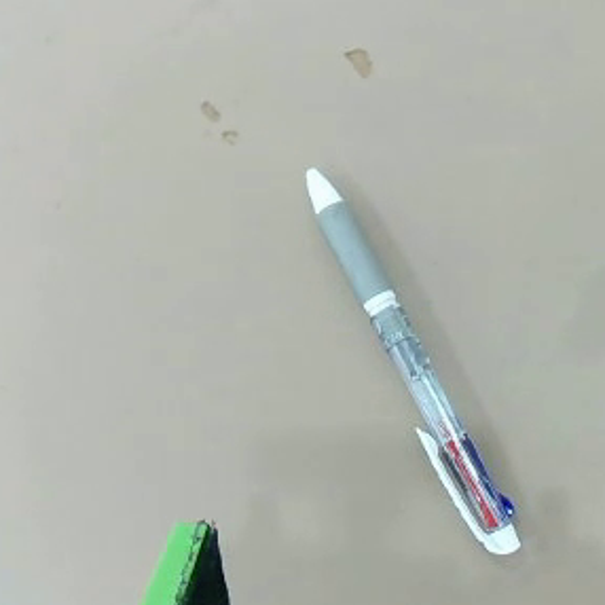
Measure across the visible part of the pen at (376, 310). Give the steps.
Real span ≈ 14.0 cm
Edges: (304, 179), (510, 553)
Apparent span = √((510 - 304)² + (553 - 179)²) = 427 px
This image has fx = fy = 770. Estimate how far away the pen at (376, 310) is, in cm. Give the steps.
Depth = focal length × real span / apparent span = 770 × 14.0 / 427 = 25.2 cm
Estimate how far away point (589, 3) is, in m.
0.255
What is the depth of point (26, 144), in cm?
28.1
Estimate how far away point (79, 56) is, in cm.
28.2
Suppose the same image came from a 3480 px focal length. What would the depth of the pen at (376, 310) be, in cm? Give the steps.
Depth = focal length × real span / apparent span = 3480 × 14.0 / 427 = 114.1 cm
